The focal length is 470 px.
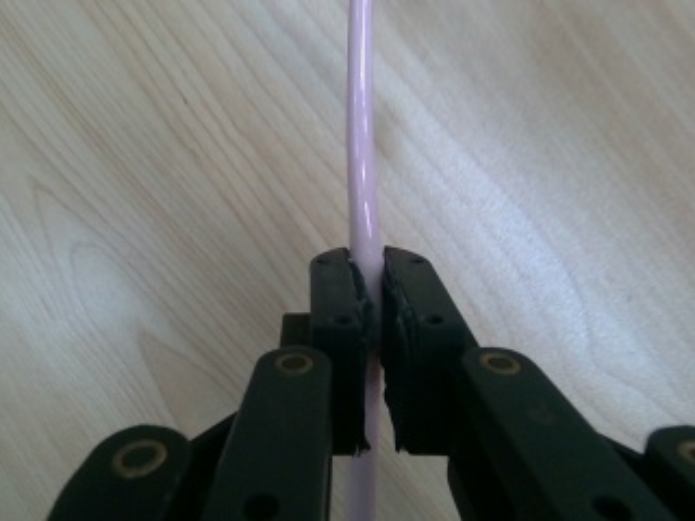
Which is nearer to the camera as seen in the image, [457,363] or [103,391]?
[457,363]

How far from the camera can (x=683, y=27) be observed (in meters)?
0.16

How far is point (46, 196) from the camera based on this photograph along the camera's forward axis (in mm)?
175

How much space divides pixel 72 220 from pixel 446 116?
144mm

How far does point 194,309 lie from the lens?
0.17m

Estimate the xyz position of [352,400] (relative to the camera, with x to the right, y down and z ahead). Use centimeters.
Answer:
(0.1, 2.3, 7.9)

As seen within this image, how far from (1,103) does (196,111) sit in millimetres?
80

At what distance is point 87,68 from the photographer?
0.17 metres

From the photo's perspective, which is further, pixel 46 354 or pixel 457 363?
pixel 46 354

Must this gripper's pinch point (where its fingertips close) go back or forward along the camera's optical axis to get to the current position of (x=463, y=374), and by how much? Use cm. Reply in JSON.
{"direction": "back", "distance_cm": 4.1}

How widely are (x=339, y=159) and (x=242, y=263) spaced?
0.05 meters

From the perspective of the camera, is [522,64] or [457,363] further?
[522,64]

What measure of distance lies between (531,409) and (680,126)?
0.14 meters

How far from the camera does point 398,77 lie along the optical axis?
167 millimetres

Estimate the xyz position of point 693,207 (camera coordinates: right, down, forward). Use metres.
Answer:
(0.114, -0.018, 0.160)

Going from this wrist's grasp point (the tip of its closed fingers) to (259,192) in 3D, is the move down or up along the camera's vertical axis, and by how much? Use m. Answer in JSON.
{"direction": "up", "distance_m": 0.031}

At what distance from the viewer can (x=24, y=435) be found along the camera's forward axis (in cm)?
17.6

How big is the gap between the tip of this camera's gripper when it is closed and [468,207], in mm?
69

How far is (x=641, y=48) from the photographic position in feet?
0.53

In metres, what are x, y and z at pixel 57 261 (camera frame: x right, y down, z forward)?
(-0.111, 0.000, 0.175)

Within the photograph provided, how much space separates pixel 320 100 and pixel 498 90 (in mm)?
62

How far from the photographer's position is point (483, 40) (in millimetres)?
165

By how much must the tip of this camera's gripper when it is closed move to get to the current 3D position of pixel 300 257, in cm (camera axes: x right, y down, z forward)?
(-2.0, -0.8, 5.6)

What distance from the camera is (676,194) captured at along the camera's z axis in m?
0.16

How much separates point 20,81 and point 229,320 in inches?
4.90
